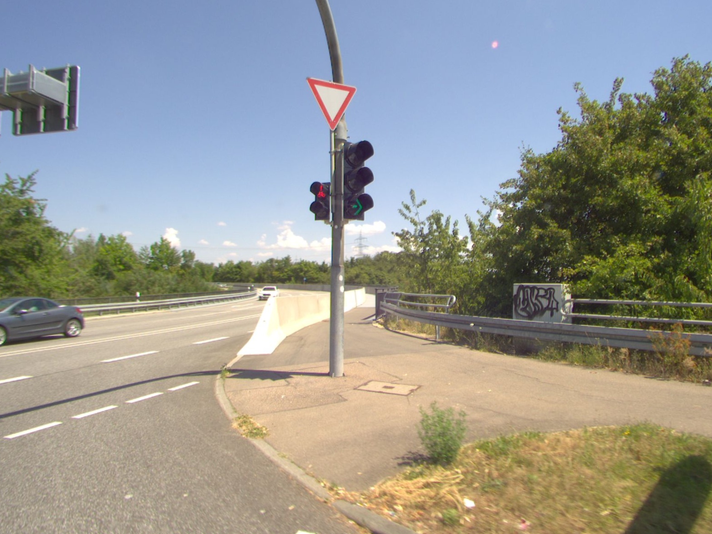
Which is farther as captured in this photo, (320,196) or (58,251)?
(58,251)

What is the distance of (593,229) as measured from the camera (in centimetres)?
933

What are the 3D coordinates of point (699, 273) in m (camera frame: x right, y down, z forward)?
(6.21, 0.12, 7.78)

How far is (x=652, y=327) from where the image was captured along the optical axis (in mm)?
7074

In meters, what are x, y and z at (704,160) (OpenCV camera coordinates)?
(6.88, -2.02, 8.52)

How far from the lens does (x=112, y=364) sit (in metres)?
8.82

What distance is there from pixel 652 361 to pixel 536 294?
7.74 feet

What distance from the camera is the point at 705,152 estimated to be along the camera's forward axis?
9.17m

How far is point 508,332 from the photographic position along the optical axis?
28.7 feet

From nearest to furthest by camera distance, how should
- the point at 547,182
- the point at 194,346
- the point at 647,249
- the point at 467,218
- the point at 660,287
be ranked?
the point at 660,287
the point at 647,249
the point at 547,182
the point at 194,346
the point at 467,218

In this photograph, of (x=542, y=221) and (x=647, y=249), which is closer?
(x=647, y=249)

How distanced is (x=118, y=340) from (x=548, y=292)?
11930 millimetres

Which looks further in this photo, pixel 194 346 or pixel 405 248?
pixel 405 248

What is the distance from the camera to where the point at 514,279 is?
35.7 ft

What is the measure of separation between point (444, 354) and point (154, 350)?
22.5 ft

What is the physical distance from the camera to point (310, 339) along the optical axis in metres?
11.7

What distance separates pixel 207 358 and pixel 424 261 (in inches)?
387

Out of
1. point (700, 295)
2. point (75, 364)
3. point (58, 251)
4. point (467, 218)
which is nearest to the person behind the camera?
point (700, 295)

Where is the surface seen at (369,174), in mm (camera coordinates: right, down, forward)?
(214, -1334, 6745)

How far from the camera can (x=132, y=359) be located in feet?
30.5

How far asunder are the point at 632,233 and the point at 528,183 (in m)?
2.36

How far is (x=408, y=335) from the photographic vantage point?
12143 mm

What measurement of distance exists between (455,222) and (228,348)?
28.2ft
